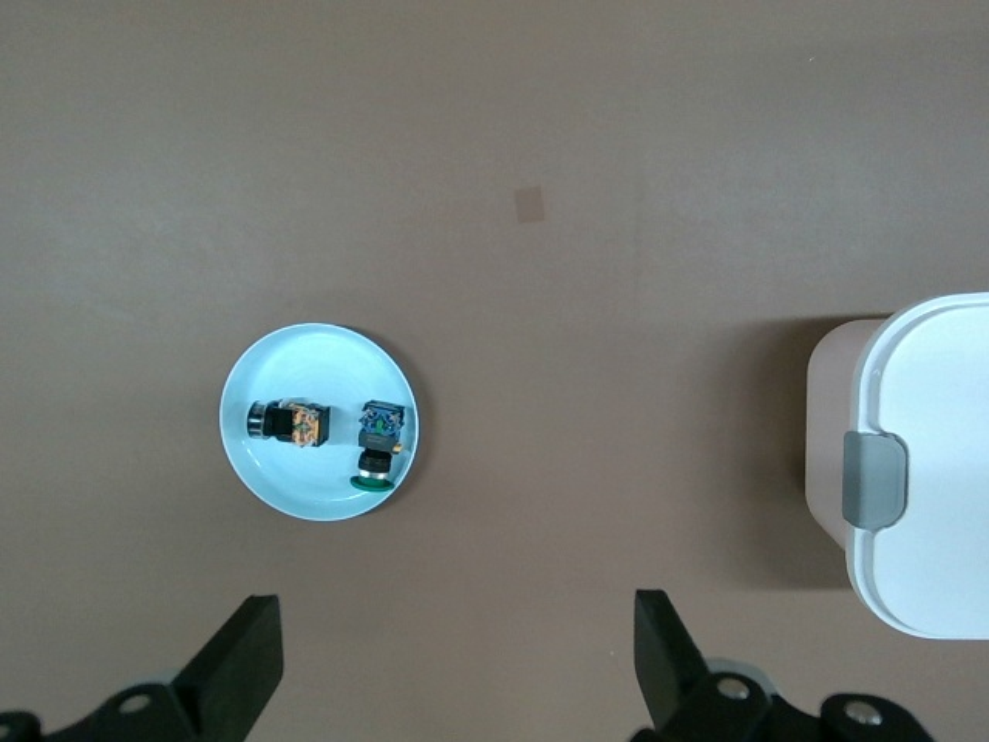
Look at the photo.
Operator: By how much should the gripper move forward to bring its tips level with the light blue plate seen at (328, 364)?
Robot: 39.5cm.
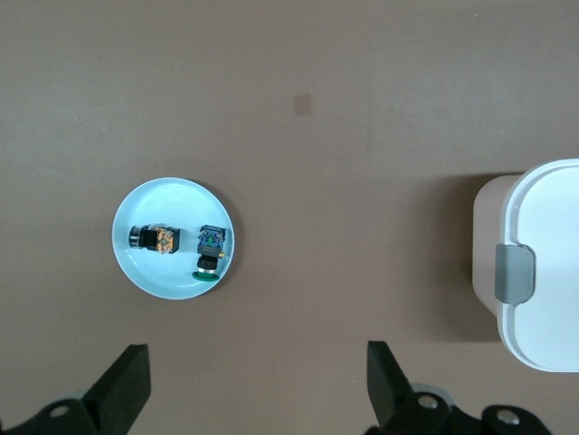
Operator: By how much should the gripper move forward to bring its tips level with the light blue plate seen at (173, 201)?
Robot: 39.7cm.
